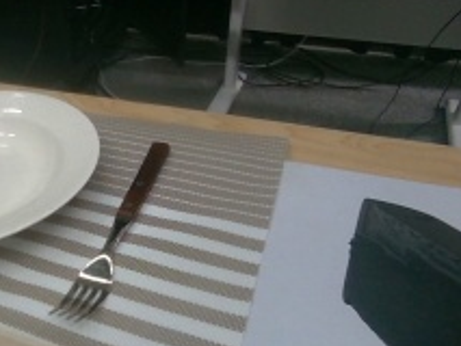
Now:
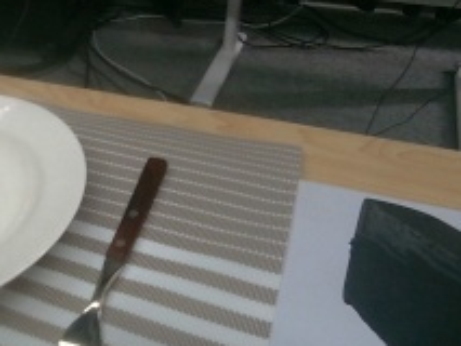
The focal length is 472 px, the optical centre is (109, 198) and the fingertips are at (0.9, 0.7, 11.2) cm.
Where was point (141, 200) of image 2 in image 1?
[147, 174]
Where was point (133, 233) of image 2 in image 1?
[139, 198]
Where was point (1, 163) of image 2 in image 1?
[26, 145]
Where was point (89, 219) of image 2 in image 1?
[102, 190]
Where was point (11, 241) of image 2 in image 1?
[35, 200]
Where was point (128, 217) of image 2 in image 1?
[135, 186]
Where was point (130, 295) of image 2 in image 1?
[137, 245]
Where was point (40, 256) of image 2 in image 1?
[57, 213]
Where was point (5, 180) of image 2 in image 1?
[29, 158]
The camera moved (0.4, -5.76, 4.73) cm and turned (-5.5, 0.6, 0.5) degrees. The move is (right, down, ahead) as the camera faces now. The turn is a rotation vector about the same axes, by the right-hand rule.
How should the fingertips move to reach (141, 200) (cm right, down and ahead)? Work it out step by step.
Match in image 1: (147, 174)
Lens distortion: small
With the camera's turn undone = (147, 174) rotated by (5.5, -0.6, -0.5) degrees = (142, 128)
Disparity in y = 128 - 200 = -72 px
Pixels from centre = 128 - 198 = -70 px
Depth = (focal length * move down - pixels from centre * move ahead) / disparity = (472 * (-5.76) - (-70) * 4.73) / (-72) = (-2718.72 - (-331.1)) / (-72) = -2387.62 / (-72) = 33.2 cm
Right of the camera = (x - centre x) * depth / focal length = (141 - 109) * 33.2 / 472 = 2.3 cm
Down from the camera = (y - centre y) * depth / focal length = (200 - 198) * 33.2 / 472 = 0.1 cm
From the fingertips = (right, down, depth) - fingertips = (2.3, 0.1, 33.2) - (0.9, 0.7, 11.2) = (1.4, -0.6, 22.0) cm
If I closed now, would that point be between the fingertips? no
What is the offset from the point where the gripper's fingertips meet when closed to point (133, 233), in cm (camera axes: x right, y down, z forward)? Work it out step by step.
Match in image 1: (139, 198)
Lens distortion: small
With the camera's turn undone = (139, 198) rotated by (5.5, -0.6, -0.5) degrees = (134, 152)
Disparity in y = 152 - 233 = -81 px
Pixels from centre = 152 - 198 = -46 px
Depth = (focal length * move down - pixels from centre * move ahead) / disparity = (472 * (-5.76) - (-46) * 4.73) / (-81) = (-2718.72 - (-217.58)) / (-81) = -2501.14 / (-81) = 30.9 cm
Right of the camera = (x - centre x) * depth / focal length = (133 - 109) * 30.9 / 472 = 1.6 cm
Down from the camera = (y - centre y) * depth / focal length = (233 - 198) * 30.9 / 472 = 2.3 cm
From the fingertips = (right, down, depth) - fingertips = (1.6, 2.3, 30.9) - (0.9, 0.7, 11.2) = (0.7, 1.6, 19.7) cm
If I closed now, would that point be between the fingertips? no
